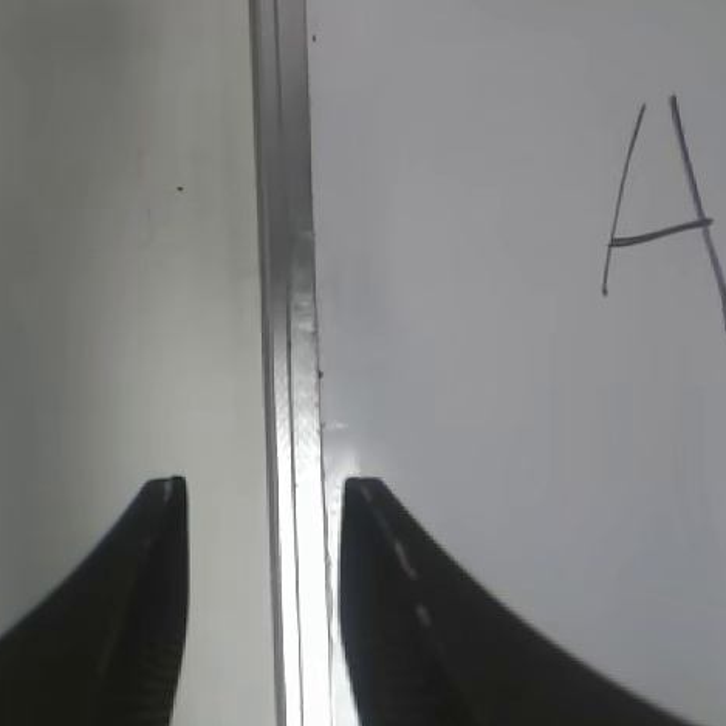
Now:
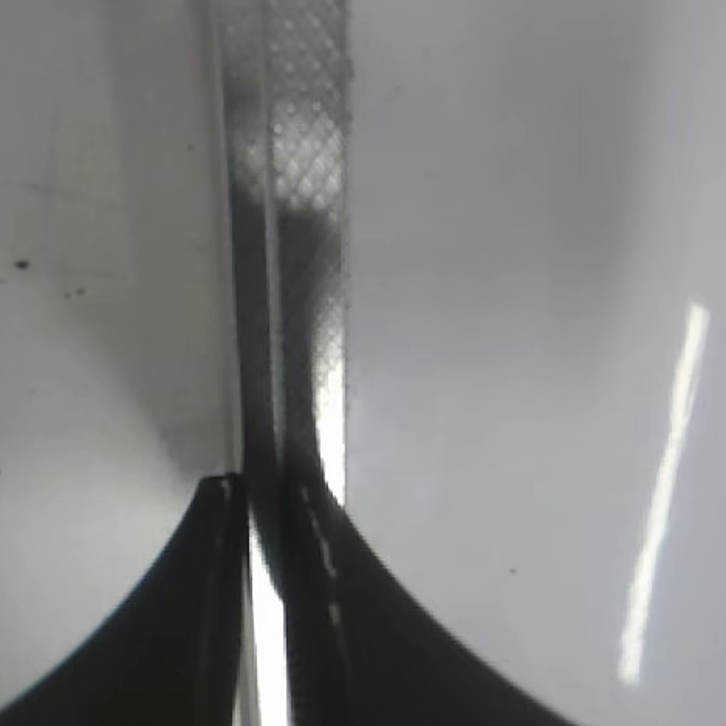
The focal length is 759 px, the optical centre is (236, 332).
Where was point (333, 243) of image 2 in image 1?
[305, 173]
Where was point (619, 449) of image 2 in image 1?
[446, 288]
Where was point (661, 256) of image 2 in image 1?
[450, 190]
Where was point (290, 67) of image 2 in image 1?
[287, 103]
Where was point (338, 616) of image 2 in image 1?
on the gripper
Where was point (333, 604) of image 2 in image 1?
on the gripper
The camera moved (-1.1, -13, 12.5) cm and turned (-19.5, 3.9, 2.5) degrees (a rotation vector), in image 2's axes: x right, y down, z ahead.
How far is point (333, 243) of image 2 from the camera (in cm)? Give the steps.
Same point in image 1: (305, 173)
Lens distortion: small
Without the rotation = (305, 173) rotated by (19.5, -3.9, -2.5) degrees = (245, -131)
Shift in y = -131 - 243 = -374 px
Pixels from centre = -131 - 332 = -463 px
Depth = (focal length * move down - pixels from centre * move ahead) / shift = (759 * (-13) - (-463) * 12.5) / (-374) = (-9867 - (-5787.5)) / (-374) = -4079.5 / (-374) = 10.9 cm
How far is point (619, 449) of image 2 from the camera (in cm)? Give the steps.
Same point in image 1: (446, 288)
Lens distortion: small
Without the rotation = (446, 288) rotated by (19.5, -3.9, -2.5) degrees = (398, 7)
Shift in y = 7 - 449 = -442 px
Pixels from centre = 7 - 332 = -325 px
Depth = (focal length * move down - pixels from centre * move ahead) / shift = (759 * (-13) - (-325) * 12.5) / (-442) = (-9867 - (-4062.5)) / (-442) = -5804.5 / (-442) = 13.1 cm
